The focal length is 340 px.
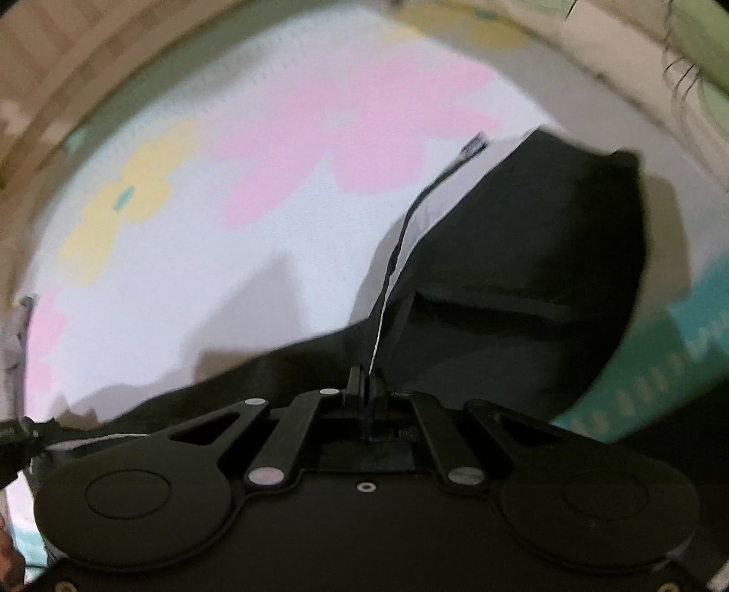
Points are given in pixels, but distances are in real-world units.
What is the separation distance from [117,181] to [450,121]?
1.748 ft

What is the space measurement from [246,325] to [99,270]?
0.296 metres

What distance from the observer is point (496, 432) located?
73 mm

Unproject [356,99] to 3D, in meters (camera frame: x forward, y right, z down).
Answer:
(0.330, -0.012, -0.222)

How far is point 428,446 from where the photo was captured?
0.069 m

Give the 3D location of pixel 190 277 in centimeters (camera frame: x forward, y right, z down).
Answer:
(29.0, -16.5, -2.3)

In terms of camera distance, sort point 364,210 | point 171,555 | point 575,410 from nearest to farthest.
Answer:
1. point 171,555
2. point 575,410
3. point 364,210

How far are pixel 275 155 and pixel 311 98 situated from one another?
101 millimetres

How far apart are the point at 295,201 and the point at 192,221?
127mm

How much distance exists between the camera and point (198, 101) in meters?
0.466

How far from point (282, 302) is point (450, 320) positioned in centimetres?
12.7

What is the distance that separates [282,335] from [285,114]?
27.6 centimetres

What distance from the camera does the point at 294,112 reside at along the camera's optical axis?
1.154 ft

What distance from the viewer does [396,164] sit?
0.895ft

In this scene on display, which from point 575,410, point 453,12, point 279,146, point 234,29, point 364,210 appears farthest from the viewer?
point 234,29

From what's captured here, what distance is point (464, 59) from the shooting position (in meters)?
0.319

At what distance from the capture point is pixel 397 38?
378 millimetres

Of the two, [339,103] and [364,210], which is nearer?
[364,210]

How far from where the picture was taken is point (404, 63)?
0.341 metres

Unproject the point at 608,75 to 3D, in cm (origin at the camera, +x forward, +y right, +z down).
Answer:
(24.6, 27.0, -25.2)

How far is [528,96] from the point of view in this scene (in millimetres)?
270

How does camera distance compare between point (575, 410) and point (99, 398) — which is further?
point (99, 398)

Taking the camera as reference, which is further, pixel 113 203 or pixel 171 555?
pixel 113 203
